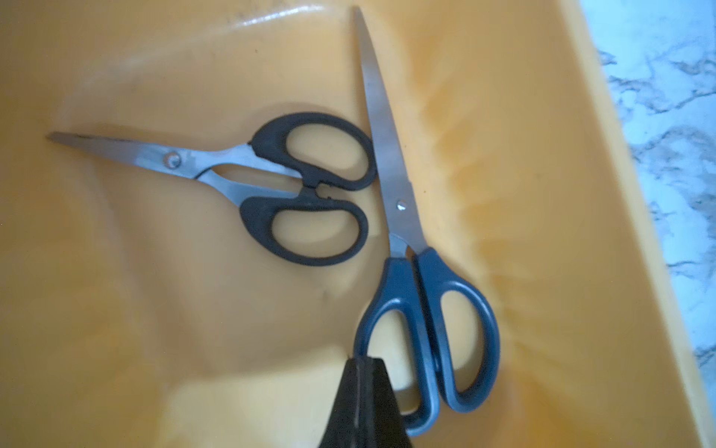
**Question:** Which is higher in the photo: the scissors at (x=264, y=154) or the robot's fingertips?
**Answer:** The scissors at (x=264, y=154)

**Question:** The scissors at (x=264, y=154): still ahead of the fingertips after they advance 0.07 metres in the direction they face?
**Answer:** No

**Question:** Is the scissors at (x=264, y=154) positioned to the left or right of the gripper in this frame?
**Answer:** Left

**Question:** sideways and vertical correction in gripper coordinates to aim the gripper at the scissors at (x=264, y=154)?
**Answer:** Left 0.040 metres, up 0.067 metres

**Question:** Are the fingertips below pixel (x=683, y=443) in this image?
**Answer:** No

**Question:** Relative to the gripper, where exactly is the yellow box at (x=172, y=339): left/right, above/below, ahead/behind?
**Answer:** Left 0.074 metres, up 0.007 metres, forward 0.007 metres

